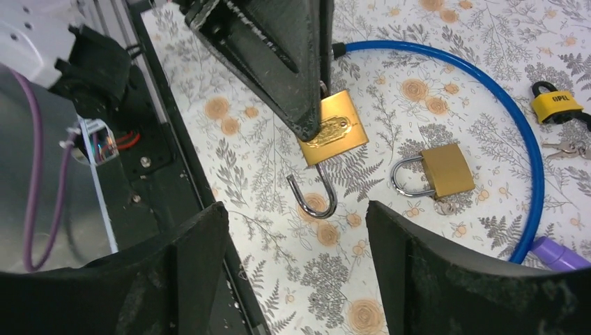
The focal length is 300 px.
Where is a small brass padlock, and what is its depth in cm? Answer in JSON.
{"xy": [448, 174], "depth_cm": 38.9}
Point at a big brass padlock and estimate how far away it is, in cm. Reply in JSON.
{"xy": [341, 136], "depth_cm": 16.3}
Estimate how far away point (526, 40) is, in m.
0.472
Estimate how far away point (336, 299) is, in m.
0.365
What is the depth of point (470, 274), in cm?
6.1
